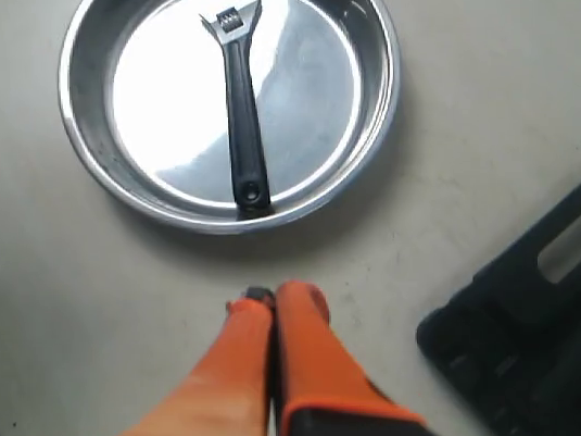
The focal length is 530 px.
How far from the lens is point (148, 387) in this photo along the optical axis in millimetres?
359

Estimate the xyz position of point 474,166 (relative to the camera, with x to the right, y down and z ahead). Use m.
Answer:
(0.130, -0.036, 0.383)

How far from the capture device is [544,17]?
40.2cm

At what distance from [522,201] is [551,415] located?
13.6 cm

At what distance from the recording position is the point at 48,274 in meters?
0.374

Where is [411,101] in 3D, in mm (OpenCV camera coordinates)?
(89, -86, 393)

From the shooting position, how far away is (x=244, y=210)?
364 millimetres

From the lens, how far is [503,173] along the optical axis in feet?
1.251

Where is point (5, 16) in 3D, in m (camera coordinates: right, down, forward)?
(-0.224, -0.159, 0.412)

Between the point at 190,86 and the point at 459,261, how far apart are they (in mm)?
229

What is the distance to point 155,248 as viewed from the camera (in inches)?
14.79

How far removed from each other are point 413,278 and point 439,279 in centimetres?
1.7

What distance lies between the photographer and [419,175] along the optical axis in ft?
1.255

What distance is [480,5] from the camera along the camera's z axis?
0.405m

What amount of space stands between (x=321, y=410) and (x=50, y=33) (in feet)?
1.381

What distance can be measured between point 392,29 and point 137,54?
190mm

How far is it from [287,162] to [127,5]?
0.166m

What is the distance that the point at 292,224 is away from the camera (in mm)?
378
